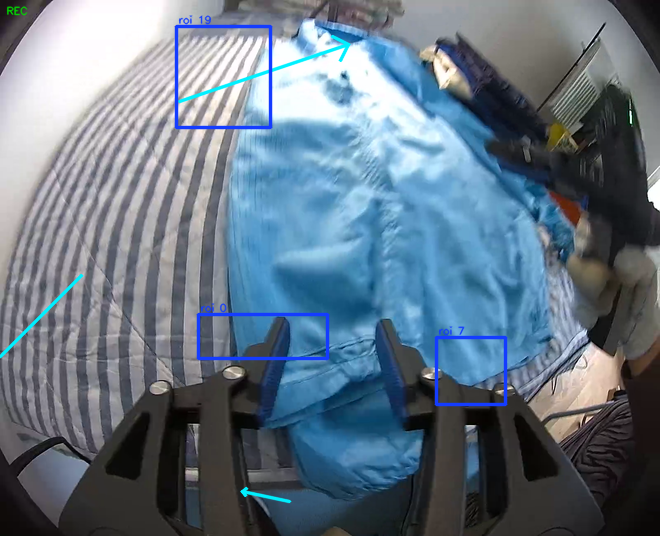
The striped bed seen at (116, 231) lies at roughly 168 mm from the camera.
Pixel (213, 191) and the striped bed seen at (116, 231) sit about 105 mm from each other.
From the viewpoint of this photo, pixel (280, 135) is 250 mm away.
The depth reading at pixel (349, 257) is 217 mm.
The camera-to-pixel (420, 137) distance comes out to 371 mm.
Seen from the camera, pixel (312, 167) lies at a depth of 254 mm.
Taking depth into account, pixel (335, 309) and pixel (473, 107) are 580 mm apart.
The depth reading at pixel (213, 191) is 215 mm.
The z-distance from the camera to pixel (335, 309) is 195 mm.
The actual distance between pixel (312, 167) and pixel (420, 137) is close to 234 mm.
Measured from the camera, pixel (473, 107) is 451 mm away.
